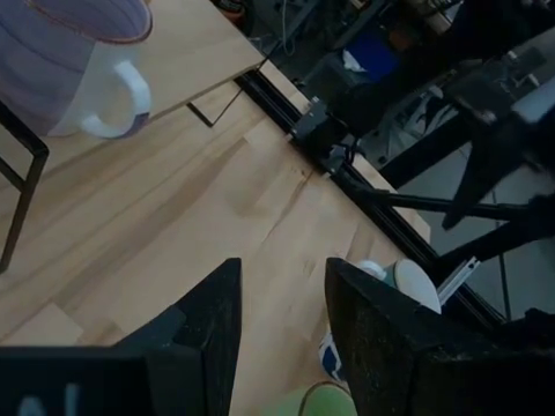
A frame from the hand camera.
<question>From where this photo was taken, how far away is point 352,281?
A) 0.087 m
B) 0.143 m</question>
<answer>A</answer>
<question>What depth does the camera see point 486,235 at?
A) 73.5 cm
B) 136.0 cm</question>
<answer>A</answer>
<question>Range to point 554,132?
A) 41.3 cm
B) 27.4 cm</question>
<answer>B</answer>
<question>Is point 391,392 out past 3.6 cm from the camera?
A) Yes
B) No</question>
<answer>A</answer>
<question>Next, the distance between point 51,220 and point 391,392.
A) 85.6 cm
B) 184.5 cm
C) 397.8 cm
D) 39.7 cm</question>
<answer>D</answer>
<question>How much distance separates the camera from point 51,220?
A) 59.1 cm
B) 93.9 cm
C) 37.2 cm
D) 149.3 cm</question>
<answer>C</answer>
